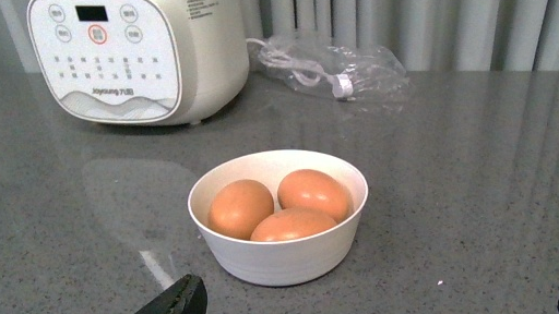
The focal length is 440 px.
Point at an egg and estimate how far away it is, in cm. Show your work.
Position in the image: (308, 189)
Edges: (280, 183), (351, 203)
Apparent span = √((351 − 280)² + (203 − 183)²) = 74 px
Real span ≈ 5.2 cm
Depth = focal length × real span ÷ apparent span = 440 × 5.2 ÷ 74 = 30.9 cm
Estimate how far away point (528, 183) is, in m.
0.38
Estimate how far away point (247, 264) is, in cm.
25.7
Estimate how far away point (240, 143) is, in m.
0.47
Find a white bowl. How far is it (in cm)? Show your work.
Position in the image: (286, 263)
Edges: (192, 218), (359, 218)
Apparent span = 359 − 192 = 167 px
Real span ≈ 10.4 cm
Depth = focal length × real span ÷ apparent span = 440 × 10.4 ÷ 167 = 27.4 cm
